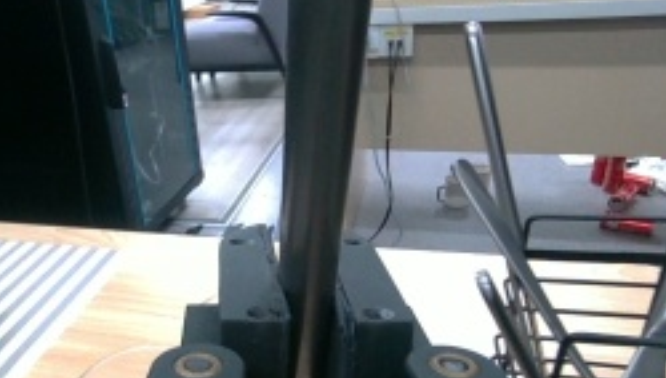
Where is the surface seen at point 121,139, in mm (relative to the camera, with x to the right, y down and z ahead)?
(-597, -141, 1580)

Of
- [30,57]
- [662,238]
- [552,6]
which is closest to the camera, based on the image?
[30,57]

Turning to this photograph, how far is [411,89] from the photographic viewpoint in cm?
163.1

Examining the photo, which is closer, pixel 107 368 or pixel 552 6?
pixel 107 368

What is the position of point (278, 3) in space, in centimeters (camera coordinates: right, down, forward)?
(-31.9, -103.2, 332.9)

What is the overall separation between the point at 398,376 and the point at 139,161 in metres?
1.81

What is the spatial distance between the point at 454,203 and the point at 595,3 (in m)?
0.83

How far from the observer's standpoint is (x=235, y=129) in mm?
3006

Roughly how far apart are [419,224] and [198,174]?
847mm

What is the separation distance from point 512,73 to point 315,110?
1605 millimetres

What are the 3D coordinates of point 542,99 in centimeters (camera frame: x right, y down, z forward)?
(52.5, -22.3, 160.6)

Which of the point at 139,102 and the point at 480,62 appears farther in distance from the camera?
the point at 139,102

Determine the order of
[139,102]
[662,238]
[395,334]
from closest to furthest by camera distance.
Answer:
[395,334]
[139,102]
[662,238]

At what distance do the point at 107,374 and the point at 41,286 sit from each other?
263 millimetres

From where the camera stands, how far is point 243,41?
3334 millimetres

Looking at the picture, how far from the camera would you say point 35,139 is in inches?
56.75

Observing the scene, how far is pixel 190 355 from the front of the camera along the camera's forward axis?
0.229 feet

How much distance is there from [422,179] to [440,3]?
91.2 cm

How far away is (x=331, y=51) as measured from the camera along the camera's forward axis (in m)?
0.07

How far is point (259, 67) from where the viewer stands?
11.144ft

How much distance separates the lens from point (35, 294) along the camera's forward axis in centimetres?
48.5

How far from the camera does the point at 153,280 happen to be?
1.663 ft

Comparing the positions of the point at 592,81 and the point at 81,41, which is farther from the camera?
the point at 592,81
